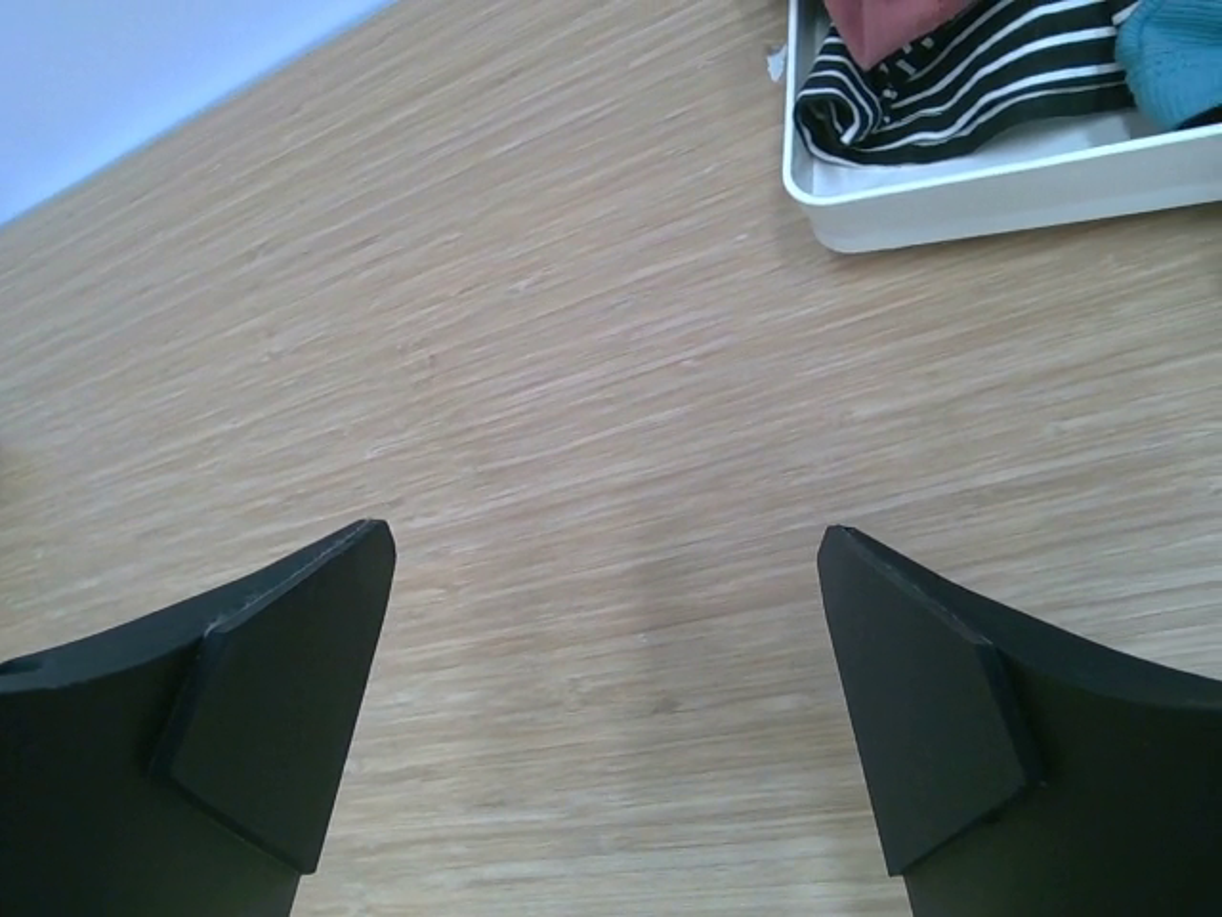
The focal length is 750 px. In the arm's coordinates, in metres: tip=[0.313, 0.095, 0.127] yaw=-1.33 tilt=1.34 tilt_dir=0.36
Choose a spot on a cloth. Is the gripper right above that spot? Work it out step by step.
Cloth: pixel (1016, 62)
Going straight down, the gripper lands at: (759, 647)
Gap right in the picture ≈ 0.107 m
Gap up in the picture ≈ 0.156 m
Picture right, in the arm's axes = (cos(yaw), sin(yaw)) = (cos(-1.33), sin(-1.33)) = (0.238, -0.971)
Picture up, in the arm's axes = (-sin(yaw), cos(yaw)) = (0.971, 0.238)
Move = gap right * picture right + gap up * picture up = 0.107 * (0.238, -0.971) + 0.156 * (0.971, 0.238) = (0.177, -0.067) m
Target = tip + move = (0.313, 0.095) + (0.177, -0.067) = (0.490, 0.028) m
Distance to move = sqrt(0.177^2 + (-0.067)^2) = 0.189 m
Lined up (within 0.02 m)? 0.189 >= 0.02, so no
